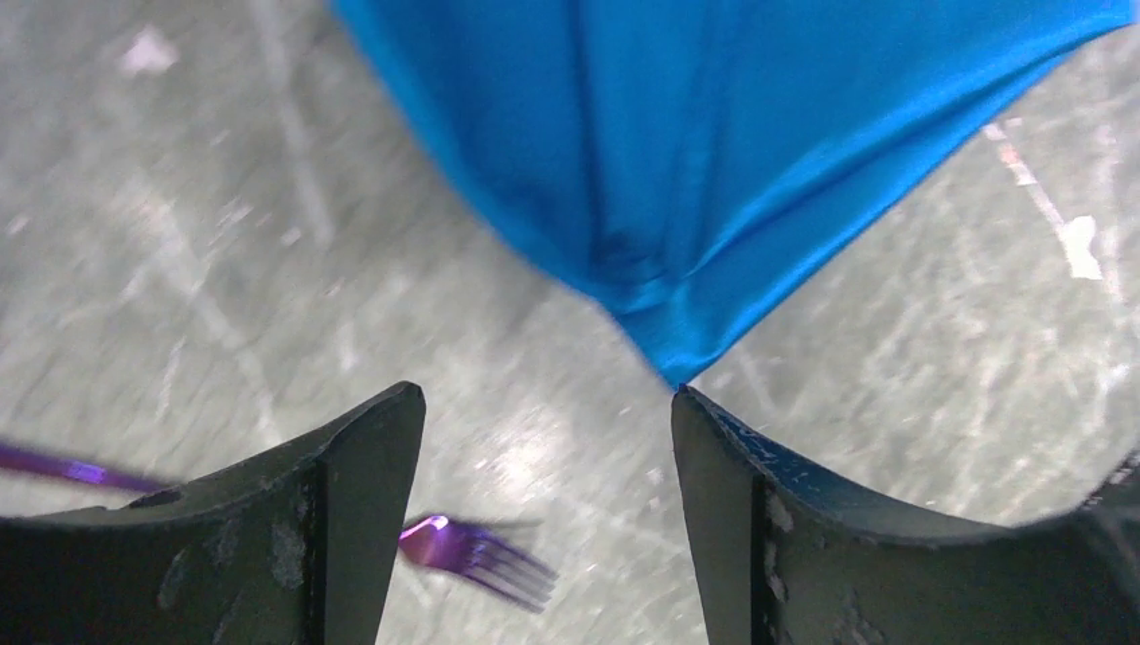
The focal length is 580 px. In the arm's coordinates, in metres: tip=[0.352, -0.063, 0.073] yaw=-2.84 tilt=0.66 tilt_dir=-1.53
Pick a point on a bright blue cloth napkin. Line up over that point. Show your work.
Bright blue cloth napkin: at (678, 141)
Going straight down, the gripper lands at: (517, 331)
Offset right in the picture ≈ 0.055 m
Offset up in the picture ≈ 0.067 m
Picture right, in the arm's axes = (cos(yaw), sin(yaw)) = (cos(-2.84), sin(-2.84)) = (-0.955, -0.297)
Picture up, in the arm's axes = (-sin(yaw), cos(yaw)) = (0.297, -0.955)
Move = offset right × picture right + offset up × picture up = 0.055 × (-0.955, -0.297) + 0.067 × (0.297, -0.955) = (-0.033, -0.080) m
Goal = tip + move = (0.352, -0.063) + (-0.033, -0.080) = (0.319, -0.143) m
Distance to move = √((-0.033)² + (-0.080)²) = 0.087 m
Lined up before the move (within 0.02 m)? 0.087 ≥ 0.02, so no
